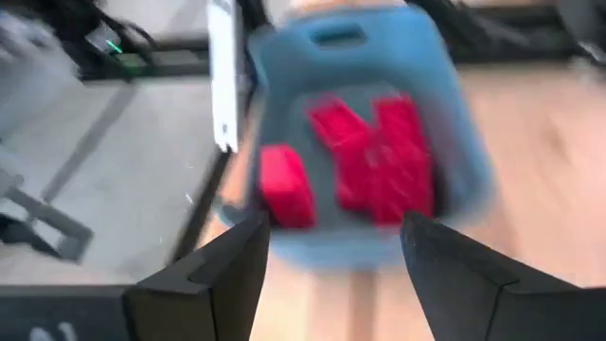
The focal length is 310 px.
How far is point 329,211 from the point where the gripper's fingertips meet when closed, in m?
0.12

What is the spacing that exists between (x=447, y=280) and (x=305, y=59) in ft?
0.81

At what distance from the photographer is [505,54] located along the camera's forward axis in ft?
0.92

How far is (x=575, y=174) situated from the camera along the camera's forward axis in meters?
0.21

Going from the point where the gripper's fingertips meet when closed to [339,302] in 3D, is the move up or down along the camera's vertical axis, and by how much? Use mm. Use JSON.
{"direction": "down", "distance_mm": 64}

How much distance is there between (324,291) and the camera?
200 millimetres

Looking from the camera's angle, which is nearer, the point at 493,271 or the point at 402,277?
the point at 493,271

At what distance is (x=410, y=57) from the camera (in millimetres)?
253

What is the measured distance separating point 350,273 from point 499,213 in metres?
0.11

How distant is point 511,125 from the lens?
24.5 cm

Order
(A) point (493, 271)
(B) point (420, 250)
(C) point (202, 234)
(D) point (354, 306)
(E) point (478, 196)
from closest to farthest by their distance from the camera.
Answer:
1. (A) point (493, 271)
2. (B) point (420, 250)
3. (E) point (478, 196)
4. (D) point (354, 306)
5. (C) point (202, 234)

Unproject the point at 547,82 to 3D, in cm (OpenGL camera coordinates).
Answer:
(20.9, 7.8, -26.3)

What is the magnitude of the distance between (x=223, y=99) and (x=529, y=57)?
0.29 metres

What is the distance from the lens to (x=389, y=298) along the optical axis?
190 millimetres

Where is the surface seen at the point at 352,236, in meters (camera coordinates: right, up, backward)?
(0.021, -0.030, -0.142)

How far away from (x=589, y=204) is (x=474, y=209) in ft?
0.43

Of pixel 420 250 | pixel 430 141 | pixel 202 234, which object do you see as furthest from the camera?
pixel 202 234

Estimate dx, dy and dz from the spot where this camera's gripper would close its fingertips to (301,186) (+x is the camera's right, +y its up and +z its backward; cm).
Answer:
(-1.4, 1.0, -7.3)

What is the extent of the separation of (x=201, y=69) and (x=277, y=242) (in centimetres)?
29.0

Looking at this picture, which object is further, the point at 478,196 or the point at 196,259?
the point at 478,196

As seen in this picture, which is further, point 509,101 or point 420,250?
point 509,101

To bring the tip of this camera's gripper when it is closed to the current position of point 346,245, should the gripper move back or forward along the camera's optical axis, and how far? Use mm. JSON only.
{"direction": "forward", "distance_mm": 40}

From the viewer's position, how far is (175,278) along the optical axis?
61 millimetres

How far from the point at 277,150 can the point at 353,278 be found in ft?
0.32

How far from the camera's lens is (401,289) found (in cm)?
19.1

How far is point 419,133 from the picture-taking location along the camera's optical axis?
22.3 centimetres

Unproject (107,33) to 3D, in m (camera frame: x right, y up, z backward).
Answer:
(-0.266, 0.184, -0.402)
